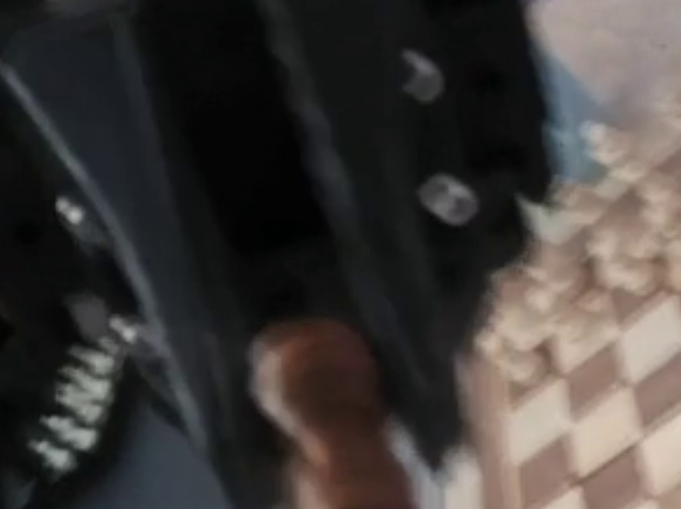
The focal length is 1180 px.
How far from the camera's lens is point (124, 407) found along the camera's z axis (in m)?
0.967

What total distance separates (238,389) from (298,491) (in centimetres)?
1.7

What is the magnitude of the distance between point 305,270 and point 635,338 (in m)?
0.302

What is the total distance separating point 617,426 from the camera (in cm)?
44.4

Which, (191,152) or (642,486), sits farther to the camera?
(642,486)

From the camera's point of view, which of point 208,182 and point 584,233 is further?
point 584,233

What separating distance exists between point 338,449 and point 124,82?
65 mm

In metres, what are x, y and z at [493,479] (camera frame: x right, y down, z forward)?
(0.063, 0.094, 0.487)

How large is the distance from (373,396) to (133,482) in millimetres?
778

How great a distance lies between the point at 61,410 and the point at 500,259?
0.887 meters

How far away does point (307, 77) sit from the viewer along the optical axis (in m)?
0.150

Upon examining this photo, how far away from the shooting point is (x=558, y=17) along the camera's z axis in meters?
0.759

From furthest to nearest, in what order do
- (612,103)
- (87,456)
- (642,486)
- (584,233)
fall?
(87,456)
(612,103)
(584,233)
(642,486)

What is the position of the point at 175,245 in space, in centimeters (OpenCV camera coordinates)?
(-1.9, -0.1, 13.6)

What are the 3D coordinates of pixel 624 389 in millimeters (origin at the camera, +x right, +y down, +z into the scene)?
(110, 53, 453)

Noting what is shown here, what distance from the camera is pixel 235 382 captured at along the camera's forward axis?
0.410ft

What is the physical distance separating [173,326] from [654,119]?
1.632 ft

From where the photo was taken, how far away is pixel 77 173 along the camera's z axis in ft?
0.479

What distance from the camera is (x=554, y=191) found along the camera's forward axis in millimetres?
197

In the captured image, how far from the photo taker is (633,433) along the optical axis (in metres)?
0.435

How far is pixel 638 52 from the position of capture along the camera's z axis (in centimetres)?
64.8

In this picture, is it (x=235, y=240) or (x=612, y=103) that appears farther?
(x=612, y=103)

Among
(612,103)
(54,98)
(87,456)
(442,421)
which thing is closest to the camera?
(442,421)
